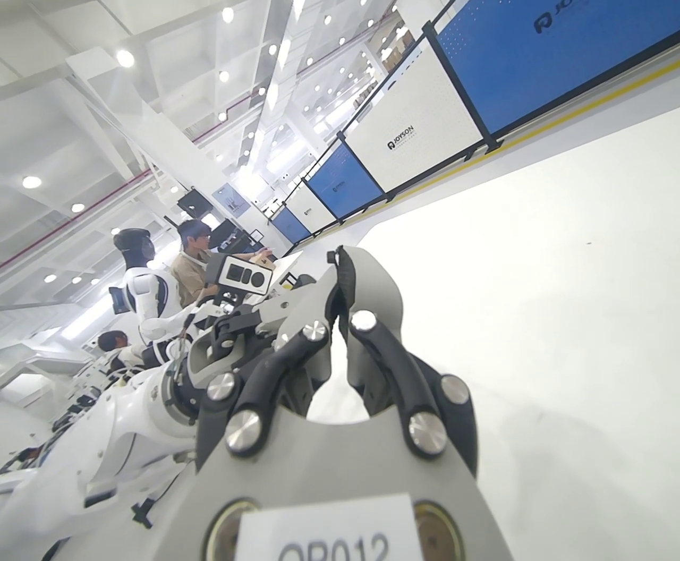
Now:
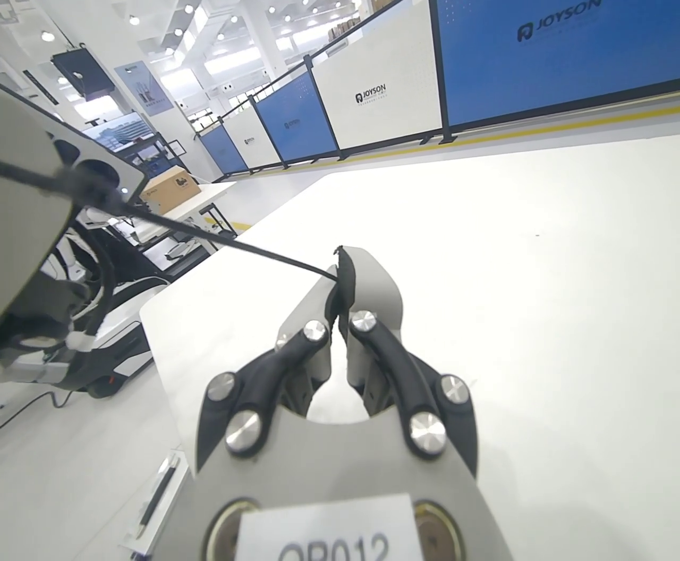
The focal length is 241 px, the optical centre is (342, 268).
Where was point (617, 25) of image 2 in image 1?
out of view
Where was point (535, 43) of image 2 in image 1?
[559, 27]
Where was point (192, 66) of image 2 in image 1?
[258, 172]
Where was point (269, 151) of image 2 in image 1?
[325, 214]
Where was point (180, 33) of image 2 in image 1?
[248, 152]
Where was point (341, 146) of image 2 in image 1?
[385, 190]
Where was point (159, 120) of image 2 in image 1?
[243, 219]
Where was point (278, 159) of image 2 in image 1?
[334, 218]
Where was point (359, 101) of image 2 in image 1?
[392, 147]
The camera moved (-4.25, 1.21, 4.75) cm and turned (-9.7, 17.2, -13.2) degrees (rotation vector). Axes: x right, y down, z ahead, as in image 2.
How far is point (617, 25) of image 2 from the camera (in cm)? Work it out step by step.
Same point in image 1: out of view, so can't triangulate
Estimated depth ~ 134.5 cm
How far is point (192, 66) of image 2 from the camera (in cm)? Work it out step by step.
Same point in image 1: (258, 172)
Lens distortion: small
With the camera's turn undone = (258, 172) rotated by (9.7, -17.2, 13.2) degrees = (189, 67)
Shift in x = 189 - 192 = -3 px, too small to triangulate
Estimated depth ~ 448.1 cm
